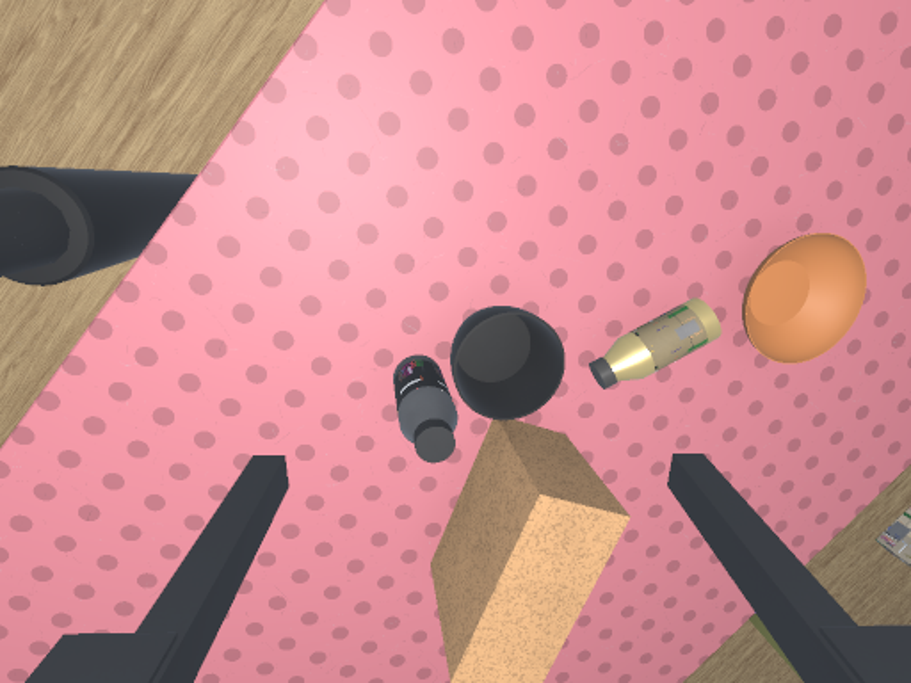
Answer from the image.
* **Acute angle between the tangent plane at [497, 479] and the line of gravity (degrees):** 0 degrees
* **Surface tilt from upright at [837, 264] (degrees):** 43 degrees
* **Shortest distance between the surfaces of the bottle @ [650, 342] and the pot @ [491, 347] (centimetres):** 4.9 cm
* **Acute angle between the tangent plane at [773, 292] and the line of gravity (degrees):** 90 degrees
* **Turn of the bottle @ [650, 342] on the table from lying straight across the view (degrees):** 27 degrees
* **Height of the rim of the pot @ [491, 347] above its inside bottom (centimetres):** 6.1 cm
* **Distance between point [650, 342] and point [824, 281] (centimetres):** 21.4 cm
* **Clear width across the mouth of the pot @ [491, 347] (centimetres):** 9.6 cm
